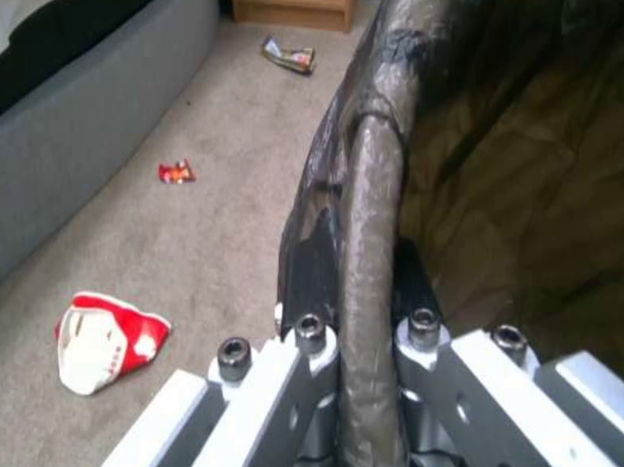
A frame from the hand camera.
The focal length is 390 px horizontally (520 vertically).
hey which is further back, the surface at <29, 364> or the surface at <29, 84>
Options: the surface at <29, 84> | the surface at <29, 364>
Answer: the surface at <29, 84>
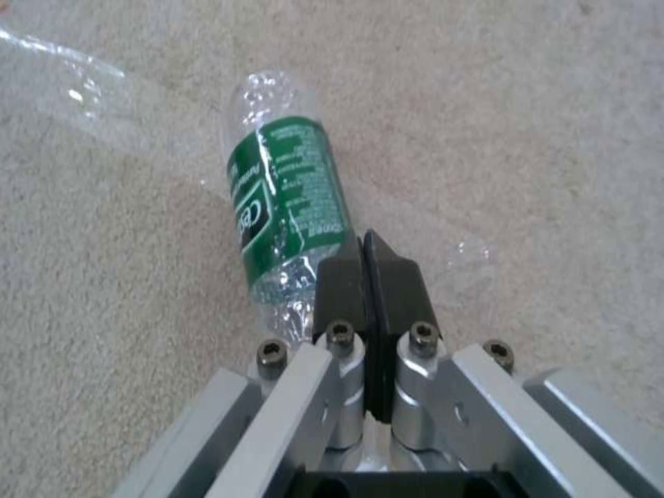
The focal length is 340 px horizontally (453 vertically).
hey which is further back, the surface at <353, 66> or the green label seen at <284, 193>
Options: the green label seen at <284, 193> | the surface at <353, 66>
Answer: the surface at <353, 66>
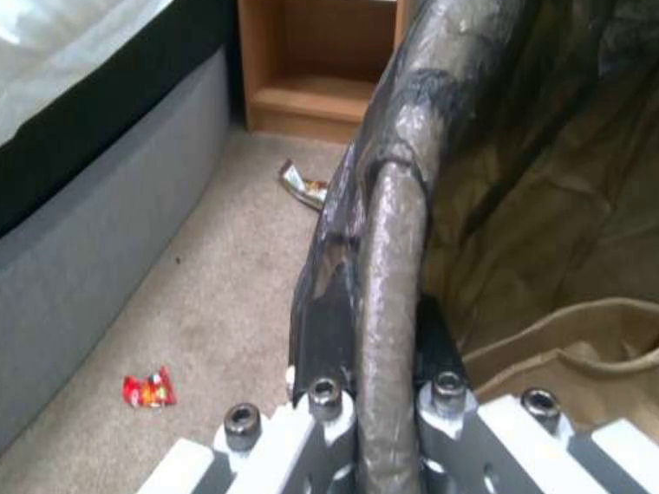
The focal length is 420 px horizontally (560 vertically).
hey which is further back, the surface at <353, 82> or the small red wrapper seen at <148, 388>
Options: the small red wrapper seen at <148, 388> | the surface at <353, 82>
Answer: the surface at <353, 82>
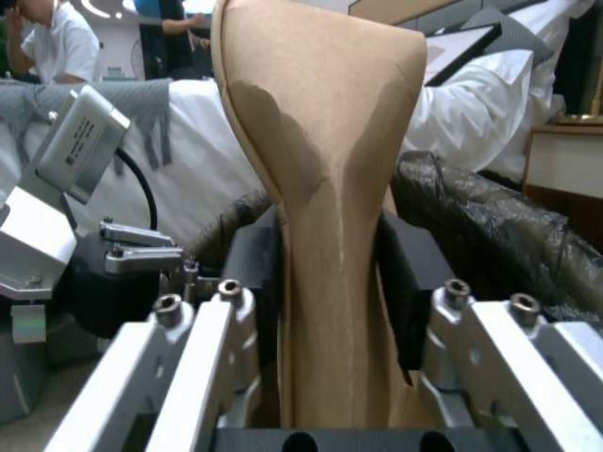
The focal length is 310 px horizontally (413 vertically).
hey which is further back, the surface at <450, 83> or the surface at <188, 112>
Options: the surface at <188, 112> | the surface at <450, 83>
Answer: the surface at <450, 83>
